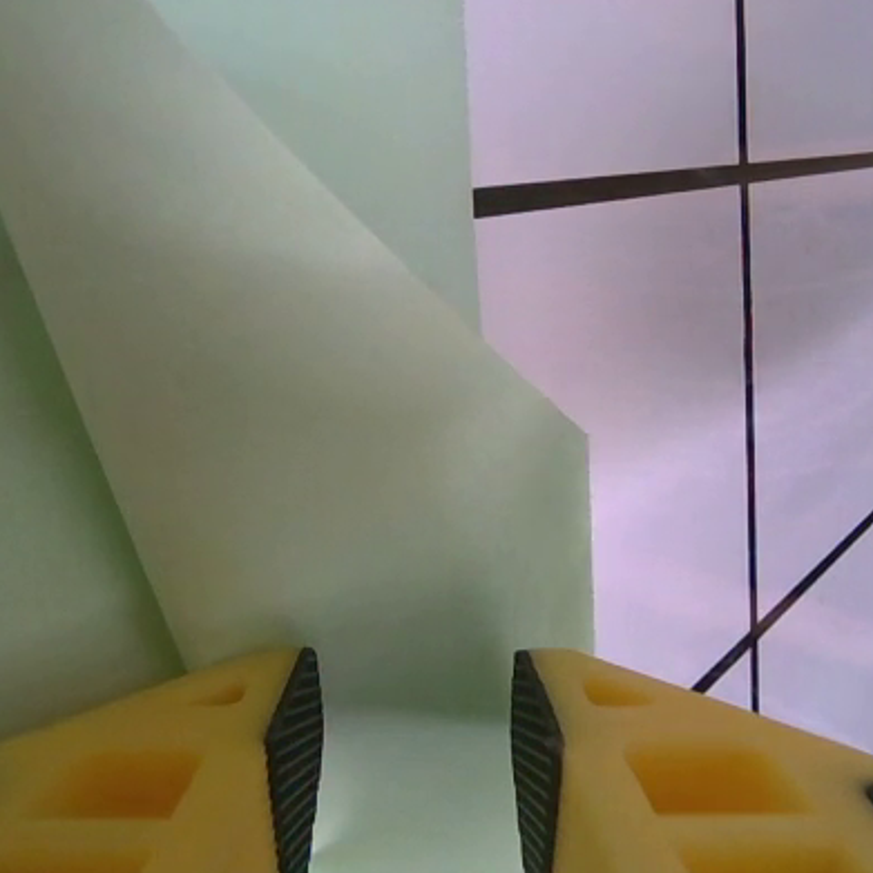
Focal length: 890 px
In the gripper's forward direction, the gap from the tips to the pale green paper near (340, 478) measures 15mm.
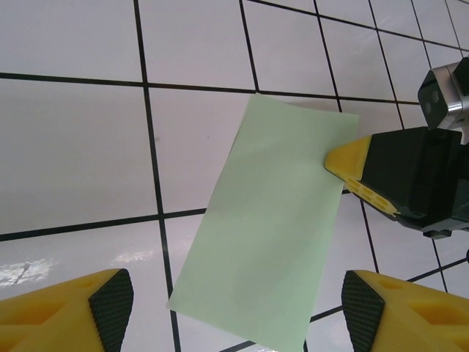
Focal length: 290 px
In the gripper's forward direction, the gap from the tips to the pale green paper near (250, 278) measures 96mm.
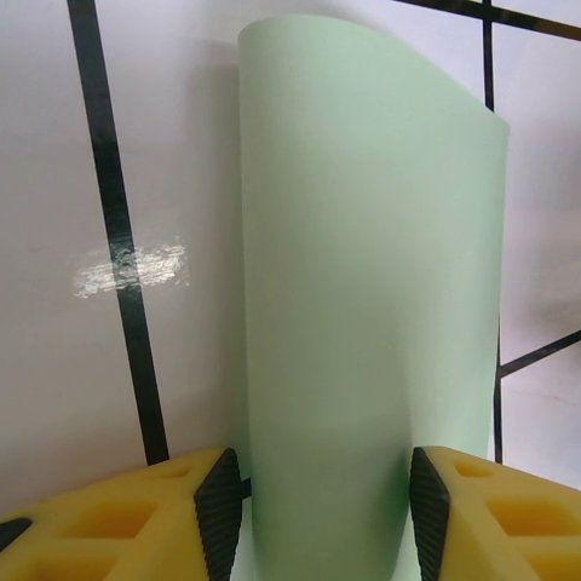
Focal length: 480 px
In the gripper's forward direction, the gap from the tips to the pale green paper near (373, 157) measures 18mm.
